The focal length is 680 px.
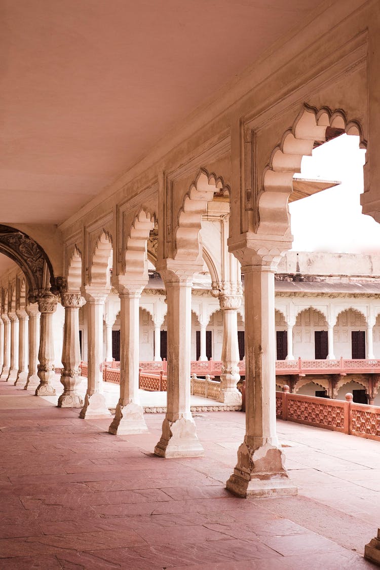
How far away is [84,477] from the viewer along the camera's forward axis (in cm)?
702

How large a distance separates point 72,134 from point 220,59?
8.78 feet

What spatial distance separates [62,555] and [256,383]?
2534mm

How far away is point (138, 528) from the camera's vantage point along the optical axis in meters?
5.16

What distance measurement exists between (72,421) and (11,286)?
12341 millimetres

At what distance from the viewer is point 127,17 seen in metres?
5.02

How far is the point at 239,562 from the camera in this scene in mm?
4391

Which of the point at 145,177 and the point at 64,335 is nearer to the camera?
the point at 145,177

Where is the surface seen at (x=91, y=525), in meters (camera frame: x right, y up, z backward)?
(-0.77, -1.87, -5.26)

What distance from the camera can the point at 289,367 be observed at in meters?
26.3

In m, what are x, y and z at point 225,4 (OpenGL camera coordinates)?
(0.25, 2.00, -4.83)

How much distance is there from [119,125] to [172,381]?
3174 mm

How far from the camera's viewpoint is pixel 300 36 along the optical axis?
527cm

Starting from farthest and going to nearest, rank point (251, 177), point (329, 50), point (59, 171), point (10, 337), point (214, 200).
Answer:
point (10, 337)
point (214, 200)
point (59, 171)
point (251, 177)
point (329, 50)

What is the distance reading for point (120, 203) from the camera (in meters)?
10.3

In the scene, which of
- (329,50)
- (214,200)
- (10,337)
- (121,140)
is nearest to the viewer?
(329,50)

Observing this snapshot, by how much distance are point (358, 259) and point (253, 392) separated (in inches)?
949

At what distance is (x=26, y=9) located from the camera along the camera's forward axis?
16.0ft

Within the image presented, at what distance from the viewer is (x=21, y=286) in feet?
70.2

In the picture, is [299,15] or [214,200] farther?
[214,200]

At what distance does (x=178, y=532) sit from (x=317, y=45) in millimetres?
3811

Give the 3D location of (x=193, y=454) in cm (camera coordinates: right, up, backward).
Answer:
(4, -207, -826)

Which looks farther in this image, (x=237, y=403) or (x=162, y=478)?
(x=237, y=403)
